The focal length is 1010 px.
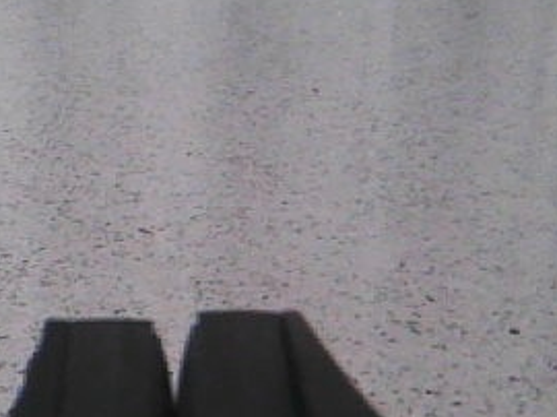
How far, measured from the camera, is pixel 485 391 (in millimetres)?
295

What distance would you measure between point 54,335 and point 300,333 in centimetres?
2.4

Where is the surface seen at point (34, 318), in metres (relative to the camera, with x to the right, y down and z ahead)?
(-0.075, 0.034, 0.308)

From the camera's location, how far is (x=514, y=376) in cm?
30.2

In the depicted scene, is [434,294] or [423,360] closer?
[423,360]

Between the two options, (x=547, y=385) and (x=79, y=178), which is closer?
(x=547, y=385)

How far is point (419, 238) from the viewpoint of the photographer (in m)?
0.371

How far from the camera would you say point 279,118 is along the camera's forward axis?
46.6 centimetres

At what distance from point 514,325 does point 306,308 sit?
6.2 cm

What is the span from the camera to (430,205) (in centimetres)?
39.5

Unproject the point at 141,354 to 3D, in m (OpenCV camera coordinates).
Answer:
(-0.013, 0.014, 0.098)

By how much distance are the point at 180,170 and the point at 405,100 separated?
0.135 meters

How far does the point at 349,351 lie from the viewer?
0.305m

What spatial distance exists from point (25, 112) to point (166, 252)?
0.468 feet

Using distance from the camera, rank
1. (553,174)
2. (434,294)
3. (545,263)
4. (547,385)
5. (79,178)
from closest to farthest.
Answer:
(547,385) → (434,294) → (545,263) → (79,178) → (553,174)

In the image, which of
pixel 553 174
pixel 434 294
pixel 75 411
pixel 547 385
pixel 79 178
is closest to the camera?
pixel 75 411

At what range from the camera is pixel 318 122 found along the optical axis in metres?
0.463

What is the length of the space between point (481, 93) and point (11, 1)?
29.6cm

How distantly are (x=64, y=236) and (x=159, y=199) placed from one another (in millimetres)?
44

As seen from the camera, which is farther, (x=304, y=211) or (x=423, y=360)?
(x=304, y=211)

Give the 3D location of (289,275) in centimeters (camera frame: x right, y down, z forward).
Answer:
(0.3, 2.2, 34.1)

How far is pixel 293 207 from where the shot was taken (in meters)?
0.386

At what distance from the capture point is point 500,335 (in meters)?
0.319
